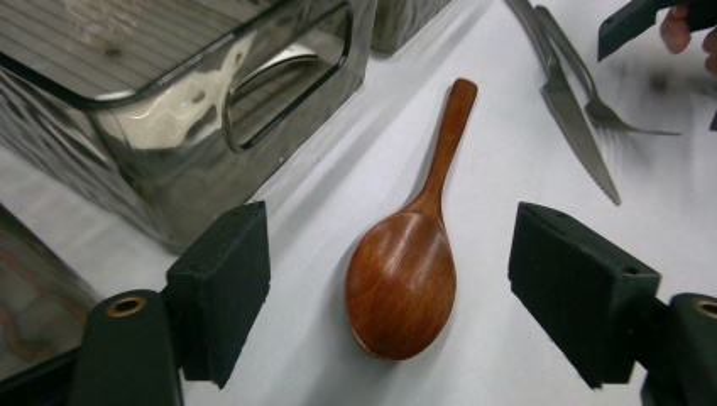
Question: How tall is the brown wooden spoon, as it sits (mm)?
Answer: 17 mm

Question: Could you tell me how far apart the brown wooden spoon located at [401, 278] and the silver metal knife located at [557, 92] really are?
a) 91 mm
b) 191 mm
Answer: b) 191 mm

